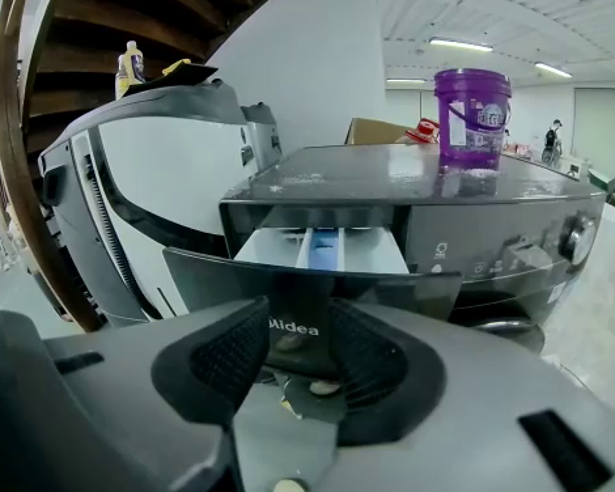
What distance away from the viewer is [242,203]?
206mm

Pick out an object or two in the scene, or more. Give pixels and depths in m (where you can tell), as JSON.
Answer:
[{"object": "bottle", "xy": [128, 71]}, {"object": "purple bucket", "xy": [473, 115], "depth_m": 0.254}, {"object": "dark washing machine", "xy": [495, 211]}, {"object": "detergent drawer", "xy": [325, 251]}]

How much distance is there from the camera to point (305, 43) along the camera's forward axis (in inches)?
39.62

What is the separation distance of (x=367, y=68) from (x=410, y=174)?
153.7 centimetres

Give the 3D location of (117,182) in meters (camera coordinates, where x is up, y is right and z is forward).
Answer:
(0.122, -0.426, 0.317)

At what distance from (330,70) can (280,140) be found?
682 millimetres

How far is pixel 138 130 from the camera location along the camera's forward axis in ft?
0.92

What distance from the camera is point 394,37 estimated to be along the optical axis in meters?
2.27

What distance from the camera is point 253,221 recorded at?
21.5 centimetres

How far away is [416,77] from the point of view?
11.519ft

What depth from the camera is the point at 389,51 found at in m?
2.78

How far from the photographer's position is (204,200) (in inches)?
16.17

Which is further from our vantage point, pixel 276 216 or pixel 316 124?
pixel 316 124

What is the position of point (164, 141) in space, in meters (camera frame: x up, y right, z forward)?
(0.204, -0.299, 0.313)

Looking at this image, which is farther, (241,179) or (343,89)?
(343,89)

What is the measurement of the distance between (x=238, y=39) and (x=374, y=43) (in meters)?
1.10

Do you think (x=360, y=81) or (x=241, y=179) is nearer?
(x=241, y=179)

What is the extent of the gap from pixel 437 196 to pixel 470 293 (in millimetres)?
133
